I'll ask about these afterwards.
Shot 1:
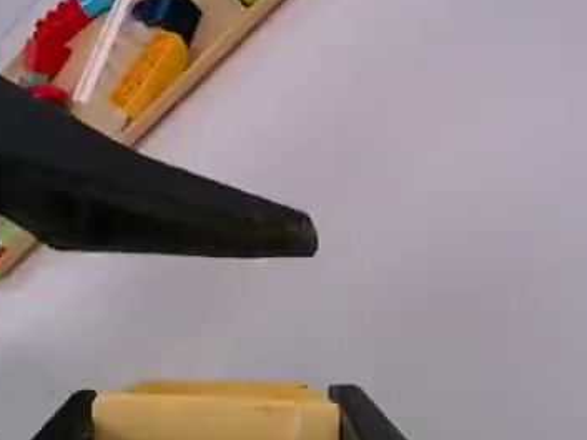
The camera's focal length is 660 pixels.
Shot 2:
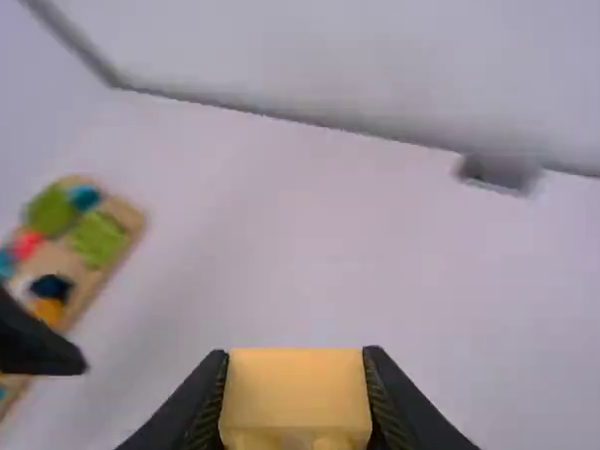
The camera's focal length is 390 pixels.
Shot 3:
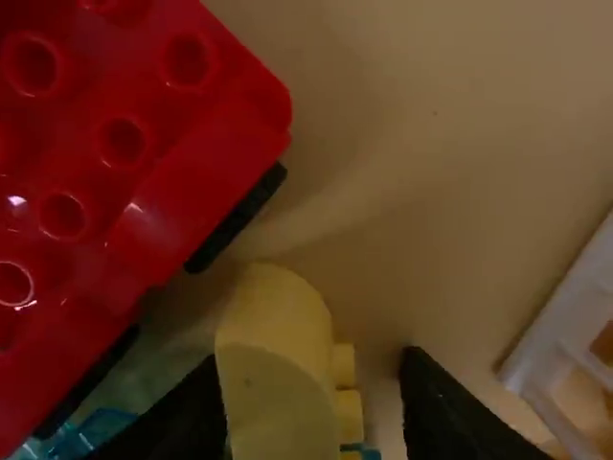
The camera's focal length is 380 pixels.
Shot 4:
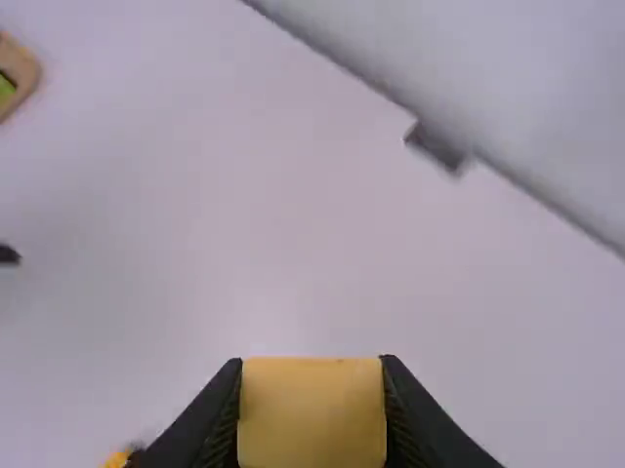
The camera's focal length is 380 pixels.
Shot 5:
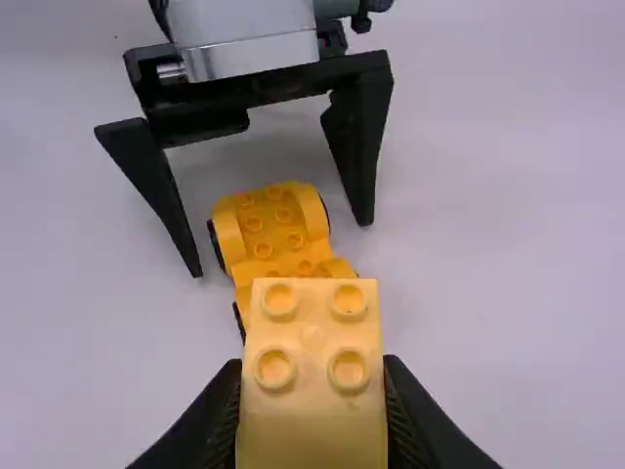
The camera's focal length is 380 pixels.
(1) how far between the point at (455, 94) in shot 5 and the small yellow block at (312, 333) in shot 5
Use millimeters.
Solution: about 268 mm
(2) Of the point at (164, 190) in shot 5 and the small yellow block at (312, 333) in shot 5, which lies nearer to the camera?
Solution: the small yellow block at (312, 333) in shot 5
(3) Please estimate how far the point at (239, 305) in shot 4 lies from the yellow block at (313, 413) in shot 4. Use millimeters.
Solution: about 256 mm
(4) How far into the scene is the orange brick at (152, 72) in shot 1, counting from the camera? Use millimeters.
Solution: about 419 mm
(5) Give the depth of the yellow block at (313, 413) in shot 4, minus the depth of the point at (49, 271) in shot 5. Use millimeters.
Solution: -120 mm
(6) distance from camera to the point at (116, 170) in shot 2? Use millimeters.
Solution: about 613 mm
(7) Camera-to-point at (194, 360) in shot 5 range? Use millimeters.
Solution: about 183 mm
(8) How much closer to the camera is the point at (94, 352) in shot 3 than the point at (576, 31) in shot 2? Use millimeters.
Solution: 181 mm
